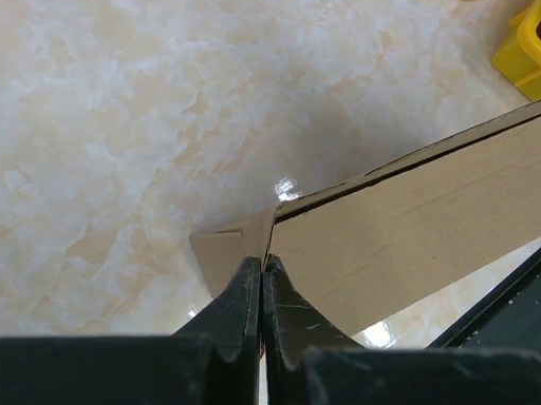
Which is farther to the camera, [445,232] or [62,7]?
[62,7]

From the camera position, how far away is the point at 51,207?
0.321 metres

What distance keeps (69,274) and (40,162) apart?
92mm

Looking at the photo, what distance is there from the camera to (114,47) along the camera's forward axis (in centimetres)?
35.6

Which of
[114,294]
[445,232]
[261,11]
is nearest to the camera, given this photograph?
[445,232]

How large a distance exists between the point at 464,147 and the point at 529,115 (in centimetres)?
5.5

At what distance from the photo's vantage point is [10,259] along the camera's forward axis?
1.006 feet

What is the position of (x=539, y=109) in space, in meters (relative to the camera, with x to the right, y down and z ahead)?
(0.154, -0.054, 0.240)

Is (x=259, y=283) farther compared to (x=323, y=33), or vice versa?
(x=323, y=33)

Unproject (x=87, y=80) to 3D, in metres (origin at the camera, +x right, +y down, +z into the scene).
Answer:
(-0.155, -0.103, 0.345)

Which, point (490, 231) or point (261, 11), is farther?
point (261, 11)

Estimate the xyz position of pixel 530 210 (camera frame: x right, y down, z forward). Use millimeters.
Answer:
(136, 4, 217)

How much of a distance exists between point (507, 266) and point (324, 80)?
0.888 ft

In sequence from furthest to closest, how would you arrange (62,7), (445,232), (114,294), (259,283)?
1. (62,7)
2. (114,294)
3. (445,232)
4. (259,283)

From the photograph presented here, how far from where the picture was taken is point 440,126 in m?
0.437

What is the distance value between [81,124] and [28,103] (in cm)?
4.4

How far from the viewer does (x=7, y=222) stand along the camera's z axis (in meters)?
0.311

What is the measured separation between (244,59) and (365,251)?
261mm

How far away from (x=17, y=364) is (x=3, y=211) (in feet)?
1.100

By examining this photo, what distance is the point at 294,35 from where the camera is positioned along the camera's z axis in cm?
40.6

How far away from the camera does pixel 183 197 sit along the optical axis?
351 millimetres

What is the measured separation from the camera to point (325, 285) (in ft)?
0.598

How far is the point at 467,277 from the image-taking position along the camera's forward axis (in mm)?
416
